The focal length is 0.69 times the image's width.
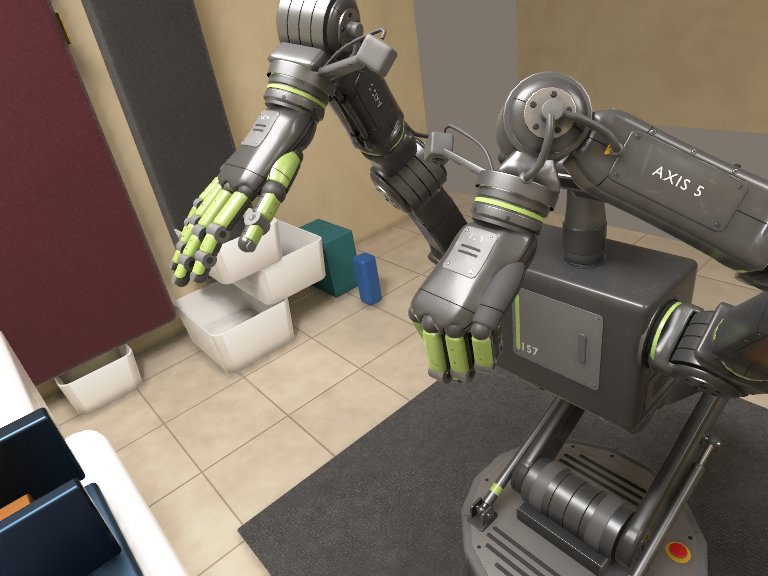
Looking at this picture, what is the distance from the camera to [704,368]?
2.260ft

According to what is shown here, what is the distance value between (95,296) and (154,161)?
0.60 metres

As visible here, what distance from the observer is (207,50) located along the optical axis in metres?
2.17

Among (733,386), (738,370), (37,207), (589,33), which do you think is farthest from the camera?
(589,33)

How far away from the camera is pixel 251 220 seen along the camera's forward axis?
46.5 cm

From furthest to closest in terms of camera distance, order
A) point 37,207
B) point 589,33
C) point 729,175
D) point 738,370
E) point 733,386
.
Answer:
1. point 589,33
2. point 37,207
3. point 733,386
4. point 738,370
5. point 729,175

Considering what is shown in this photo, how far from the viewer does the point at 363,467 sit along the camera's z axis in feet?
5.75

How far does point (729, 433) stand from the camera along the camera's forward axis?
165.4 cm

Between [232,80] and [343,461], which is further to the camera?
[232,80]

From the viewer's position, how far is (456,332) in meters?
0.40

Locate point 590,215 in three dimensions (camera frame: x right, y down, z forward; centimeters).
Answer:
(30.4, -10.7, 78.7)

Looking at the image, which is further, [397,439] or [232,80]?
[232,80]

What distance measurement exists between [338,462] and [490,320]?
151.9cm

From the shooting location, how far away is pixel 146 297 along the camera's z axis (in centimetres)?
231.0

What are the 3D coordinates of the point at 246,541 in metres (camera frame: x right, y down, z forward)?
(-0.407, 0.750, 1.579)

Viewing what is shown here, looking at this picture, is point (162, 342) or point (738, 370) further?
point (162, 342)

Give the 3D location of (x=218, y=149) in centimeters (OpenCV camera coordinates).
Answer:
(-71.5, -59.8, 230.7)

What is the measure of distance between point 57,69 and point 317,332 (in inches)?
56.58

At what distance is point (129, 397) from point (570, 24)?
457.1 centimetres

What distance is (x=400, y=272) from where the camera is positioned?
291.7 centimetres

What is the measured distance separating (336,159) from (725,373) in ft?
8.56

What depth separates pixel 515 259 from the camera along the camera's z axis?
0.41 metres

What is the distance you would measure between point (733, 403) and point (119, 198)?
2.35m
